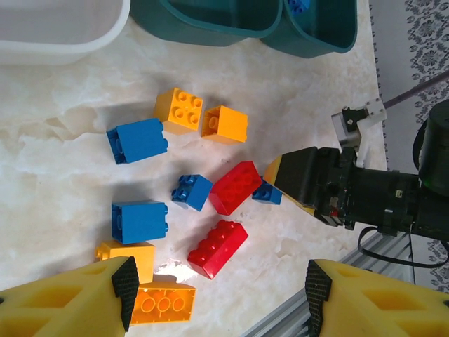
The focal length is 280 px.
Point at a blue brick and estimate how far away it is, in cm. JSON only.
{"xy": [137, 140], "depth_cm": 23.3}
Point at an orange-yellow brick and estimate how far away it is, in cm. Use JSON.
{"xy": [178, 108], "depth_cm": 24.9}
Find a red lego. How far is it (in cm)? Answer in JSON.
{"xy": [217, 248], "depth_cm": 28.3}
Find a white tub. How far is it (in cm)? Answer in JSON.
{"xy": [43, 31], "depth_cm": 21.7}
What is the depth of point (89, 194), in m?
0.239
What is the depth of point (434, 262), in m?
0.631
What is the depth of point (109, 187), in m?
0.249
